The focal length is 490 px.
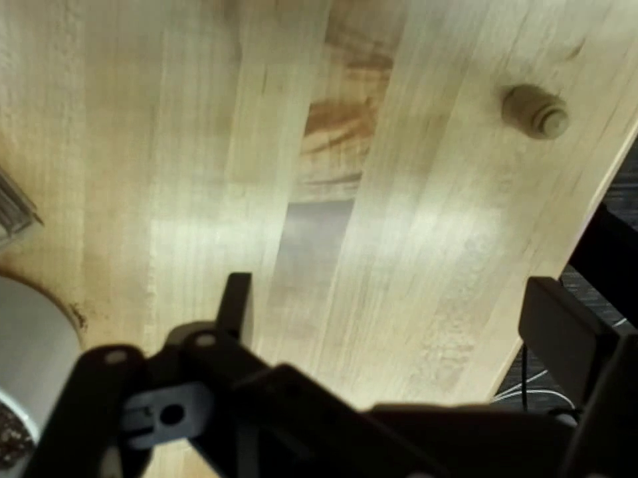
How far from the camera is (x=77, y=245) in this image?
0.197 m

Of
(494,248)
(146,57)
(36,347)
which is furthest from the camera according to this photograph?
(494,248)

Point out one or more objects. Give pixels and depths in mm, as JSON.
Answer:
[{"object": "small wooden peg", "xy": [537, 113], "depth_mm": 168}]

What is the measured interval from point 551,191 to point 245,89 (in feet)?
0.431

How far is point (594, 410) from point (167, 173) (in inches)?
6.09

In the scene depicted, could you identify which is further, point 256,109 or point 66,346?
point 66,346

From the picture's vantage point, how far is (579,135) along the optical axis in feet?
0.641

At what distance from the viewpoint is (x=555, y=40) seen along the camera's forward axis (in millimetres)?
177

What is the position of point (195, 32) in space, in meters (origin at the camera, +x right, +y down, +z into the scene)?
(-0.042, -0.070, 0.163)

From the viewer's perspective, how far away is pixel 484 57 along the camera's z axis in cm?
17.7

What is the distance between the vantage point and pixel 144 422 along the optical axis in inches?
4.21

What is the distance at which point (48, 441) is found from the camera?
81 mm

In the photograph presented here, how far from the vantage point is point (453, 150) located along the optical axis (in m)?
0.193

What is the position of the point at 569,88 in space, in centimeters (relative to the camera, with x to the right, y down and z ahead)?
(9.3, -5.6, 18.6)

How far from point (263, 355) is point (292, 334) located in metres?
0.019

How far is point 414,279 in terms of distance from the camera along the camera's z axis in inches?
8.66

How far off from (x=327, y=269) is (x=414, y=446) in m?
0.138

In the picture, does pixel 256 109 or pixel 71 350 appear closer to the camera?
pixel 256 109
